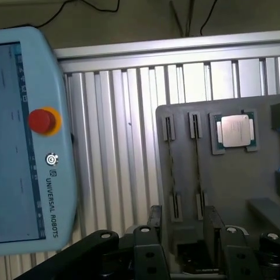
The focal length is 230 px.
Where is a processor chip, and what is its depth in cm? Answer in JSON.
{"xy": [234, 131], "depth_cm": 31.0}
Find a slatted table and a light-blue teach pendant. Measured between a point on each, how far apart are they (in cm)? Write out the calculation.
Slatted table: at (125, 116), depth ≈ 33.6 cm
Light-blue teach pendant: at (20, 146), depth ≈ 30.1 cm
Offset in the image plane ≈ 14.0 cm
Depth offset = 33.6 - 30.1 = 3.5 cm
Total distance = √(offset in the image plane² + depth offset²) = √(14.0² + 3.5²) = 14.4 cm
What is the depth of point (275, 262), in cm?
9.1
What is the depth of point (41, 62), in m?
0.290
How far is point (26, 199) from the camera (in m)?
0.305
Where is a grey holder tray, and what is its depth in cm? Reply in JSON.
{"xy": [229, 186], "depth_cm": 32.5}
